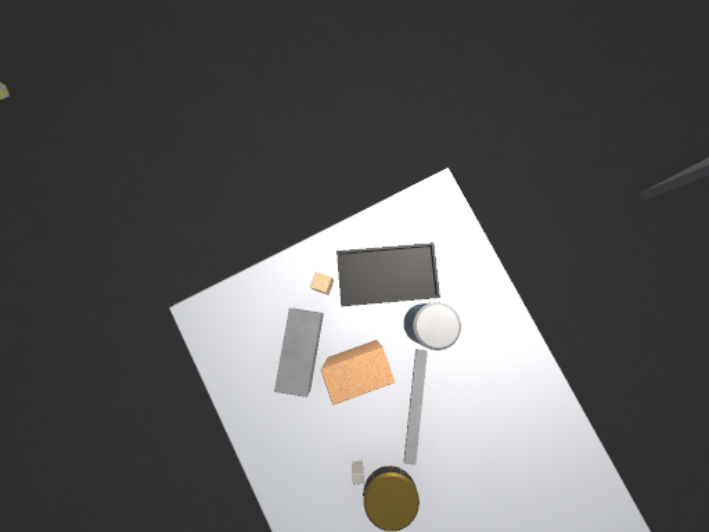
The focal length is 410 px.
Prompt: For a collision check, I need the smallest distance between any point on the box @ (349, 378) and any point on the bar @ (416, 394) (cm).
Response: approx. 4.4 cm

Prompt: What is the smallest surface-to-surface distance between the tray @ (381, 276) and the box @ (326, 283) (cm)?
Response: approx. 0.9 cm

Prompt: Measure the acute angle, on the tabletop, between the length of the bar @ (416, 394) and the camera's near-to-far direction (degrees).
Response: approx. 6°

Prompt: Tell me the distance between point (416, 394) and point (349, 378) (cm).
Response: approx. 18.1 cm

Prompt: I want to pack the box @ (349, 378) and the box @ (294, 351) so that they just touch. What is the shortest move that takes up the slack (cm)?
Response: approx. 1.9 cm

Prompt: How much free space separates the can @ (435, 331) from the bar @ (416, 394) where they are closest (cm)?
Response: approx. 1.0 cm

